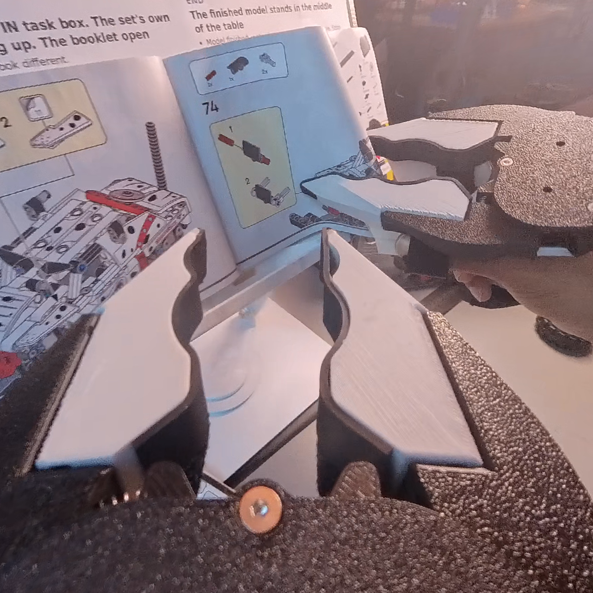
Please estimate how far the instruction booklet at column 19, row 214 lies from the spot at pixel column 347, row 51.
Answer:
I get 24.5 cm.
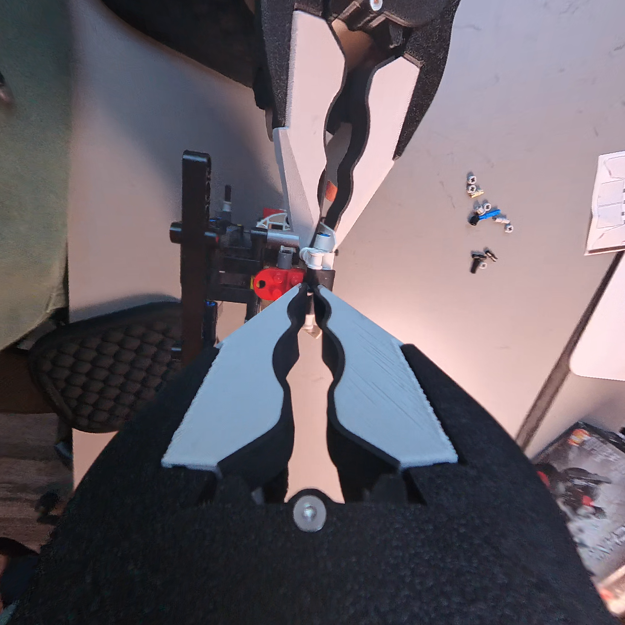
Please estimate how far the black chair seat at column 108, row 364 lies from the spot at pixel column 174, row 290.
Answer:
I get 9.9 cm.
